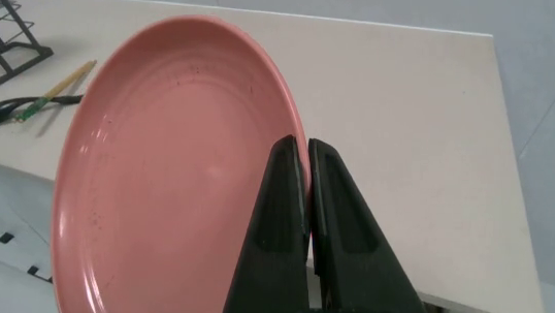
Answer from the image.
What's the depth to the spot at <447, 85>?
58.6 cm.

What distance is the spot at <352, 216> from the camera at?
9.2 cm.

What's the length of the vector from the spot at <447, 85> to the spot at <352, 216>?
58.2 cm.

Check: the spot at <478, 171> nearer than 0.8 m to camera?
Yes.

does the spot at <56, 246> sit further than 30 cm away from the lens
No.

